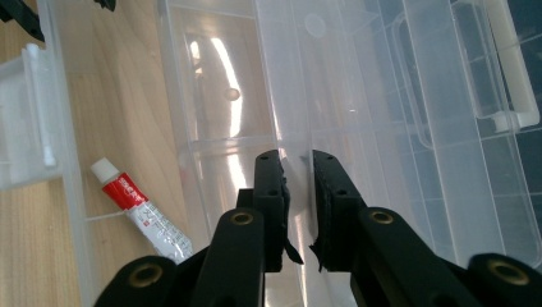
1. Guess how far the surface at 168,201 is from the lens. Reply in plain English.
As far as I can tell, the surface at 168,201 is 250mm from the camera.
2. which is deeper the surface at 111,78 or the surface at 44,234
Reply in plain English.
Measured from the camera, the farther of the surface at 111,78 and the surface at 44,234 is the surface at 111,78.
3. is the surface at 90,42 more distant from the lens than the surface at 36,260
yes
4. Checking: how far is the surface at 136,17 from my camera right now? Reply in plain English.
The surface at 136,17 is at a depth of 264mm.
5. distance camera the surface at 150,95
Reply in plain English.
In this image, the depth of the surface at 150,95 is roughly 258mm.
